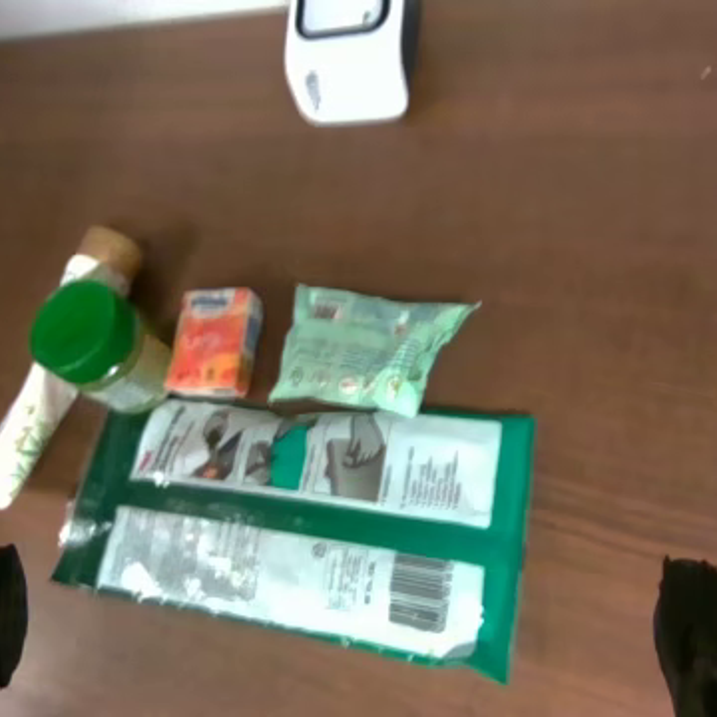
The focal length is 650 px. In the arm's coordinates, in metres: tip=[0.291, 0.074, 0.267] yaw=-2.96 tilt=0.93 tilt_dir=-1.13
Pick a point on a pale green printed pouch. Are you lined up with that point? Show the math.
Pale green printed pouch: pixel (363, 339)
Spot straight below the gripper: (494, 650)
Gap right in the image ≈ -0.059 m
Gap up in the image ≈ 0.175 m
Image right, in the arm's axes = (cos(yaw), sin(yaw)) = (cos(-2.96), sin(-2.96)) = (-0.984, -0.181)
Image up, in the arm's axes = (-sin(yaw), cos(yaw)) = (0.181, -0.984)
Move = gap right · image right + gap up · image up = -0.059 · (-0.984, -0.181) + 0.175 · (0.181, -0.984) = (0.090, -0.162) m
New position = tip + move = (0.291, 0.074) + (0.090, -0.162) = (0.381, -0.088) m
Distance to move = √(0.090² + (-0.162)²) = 0.185 m
Lined up (within 0.02 m)? 0.185 ≥ 0.02, so no
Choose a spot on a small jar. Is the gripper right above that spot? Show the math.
Small jar: pixel (94, 345)
Spot straight below the gripper: (494, 650)
Gap right in the image ≈ -0.215 m
Gap up in the image ≈ 0.169 m
Image right, in the arm's axes = (cos(yaw), sin(yaw)) = (cos(-2.96), sin(-2.96)) = (-0.984, -0.181)
Image up, in the arm's axes = (-sin(yaw), cos(yaw)) = (0.181, -0.984)
Move = gap right · image right + gap up · image up = -0.215 · (-0.984, -0.181) + 0.169 · (0.181, -0.984) = (0.242, -0.127) m
New position = tip + move = (0.291, 0.074) + (0.242, -0.127) = (0.533, -0.053) m
Distance to move = √(0.242² + (-0.127)²) = 0.273 m
Lined up (within 0.02 m)? 0.273 ≥ 0.02, so no
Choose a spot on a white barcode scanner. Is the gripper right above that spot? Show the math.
White barcode scanner: pixel (351, 36)
Spot straight below the gripper: (494, 650)
Gap right in the image ≈ -0.053 m
Gap up in the image ≈ 0.396 m
Image right, in the arm's axes = (cos(yaw), sin(yaw)) = (cos(-2.96), sin(-2.96)) = (-0.984, -0.181)
Image up, in the arm's axes = (-sin(yaw), cos(yaw)) = (0.181, -0.984)
Move = gap right · image right + gap up · image up = -0.053 · (-0.984, -0.181) + 0.396 · (0.181, -0.984) = (0.124, -0.380) m
New position = tip + move = (0.291, 0.074) + (0.124, -0.380) = (0.415, -0.306) m
Distance to move = √(0.124² + (-0.380)²) = 0.400 m
Lined up (within 0.02 m)? 0.400 ≥ 0.02, so no
